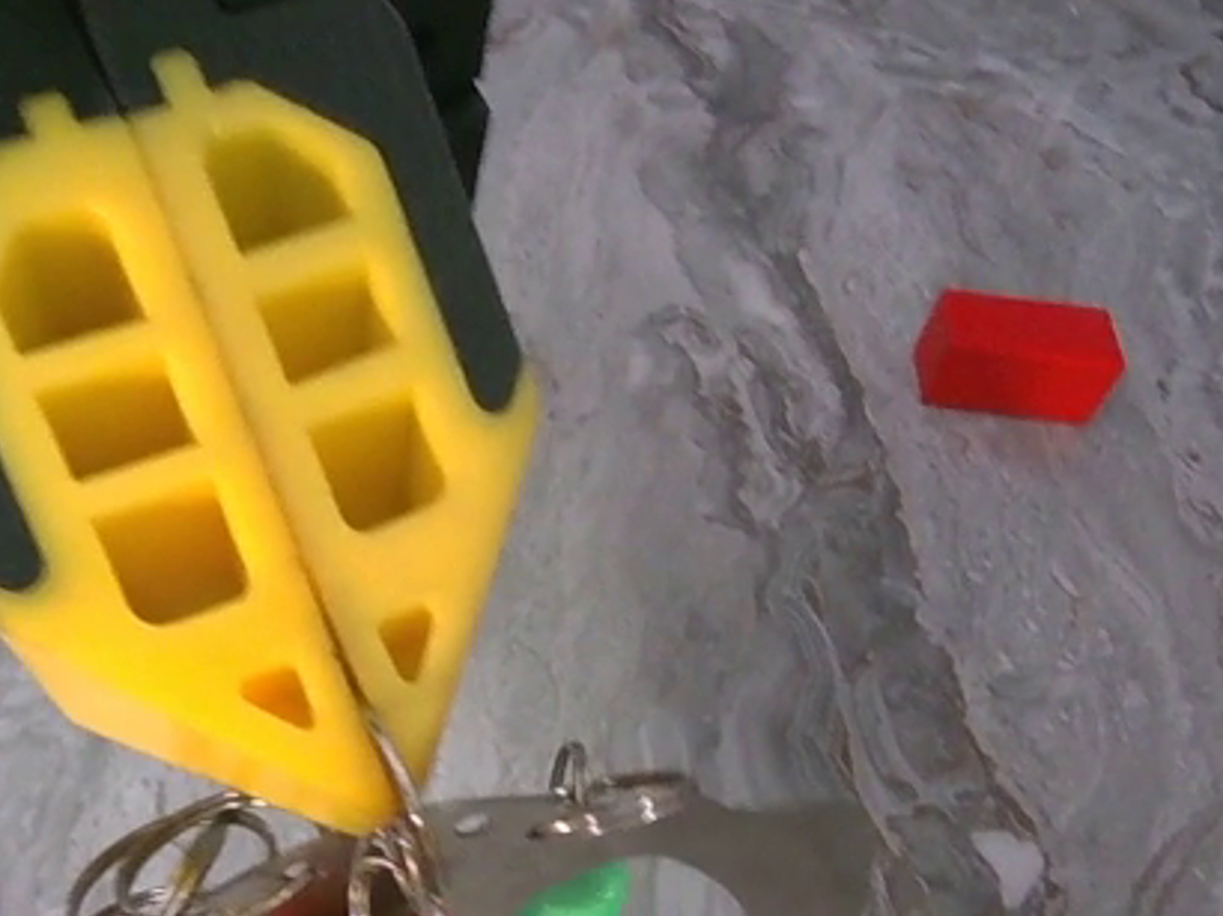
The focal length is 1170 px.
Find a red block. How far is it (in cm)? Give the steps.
Pixel: (1018, 356)
Edges: (917, 344), (1121, 370)
Apparent span = sqrt((1121 - 917)**2 + (370 - 344)**2) = 206 px
Actual span ~ 6.7 cm
Distance = focal length * actual span / apparent span = 1170 * 6.7 / 206 = 38.1 cm
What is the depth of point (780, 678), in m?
0.341
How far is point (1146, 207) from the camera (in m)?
0.492
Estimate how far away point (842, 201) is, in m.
0.475
